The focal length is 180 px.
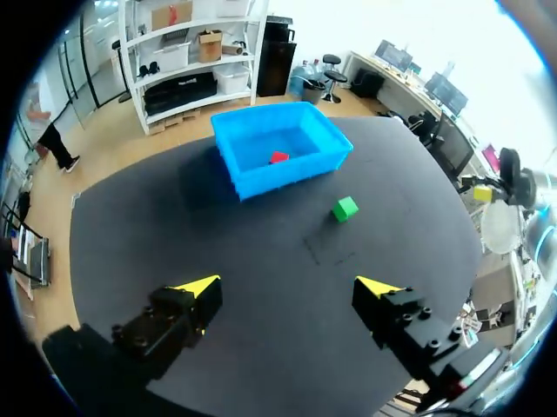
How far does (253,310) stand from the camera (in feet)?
0.743

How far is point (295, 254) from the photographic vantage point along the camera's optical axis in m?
0.276

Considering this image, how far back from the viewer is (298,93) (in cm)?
179.4

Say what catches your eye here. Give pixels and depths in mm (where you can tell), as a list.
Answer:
- red cube (278, 157)
- green cube (345, 208): 295 mm
- box (278, 179): 297 mm

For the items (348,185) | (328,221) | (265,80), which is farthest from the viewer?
(265,80)

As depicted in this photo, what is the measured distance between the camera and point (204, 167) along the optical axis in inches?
12.69

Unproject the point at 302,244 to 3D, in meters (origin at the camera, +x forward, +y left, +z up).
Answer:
(0.285, -0.025, -0.050)

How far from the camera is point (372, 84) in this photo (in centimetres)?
205.1

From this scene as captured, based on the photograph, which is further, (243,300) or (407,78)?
(407,78)

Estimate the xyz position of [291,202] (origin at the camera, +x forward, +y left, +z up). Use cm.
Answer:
(31.7, -0.8, 1.7)

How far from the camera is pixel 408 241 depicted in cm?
32.6

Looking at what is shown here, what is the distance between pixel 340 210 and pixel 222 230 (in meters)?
0.197

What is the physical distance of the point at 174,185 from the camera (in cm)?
29.2

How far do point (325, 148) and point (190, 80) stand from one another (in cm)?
169.7

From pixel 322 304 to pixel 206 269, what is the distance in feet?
0.584

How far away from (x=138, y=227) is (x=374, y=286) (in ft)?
1.126

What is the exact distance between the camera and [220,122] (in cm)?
30.2

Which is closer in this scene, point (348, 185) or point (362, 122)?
point (348, 185)
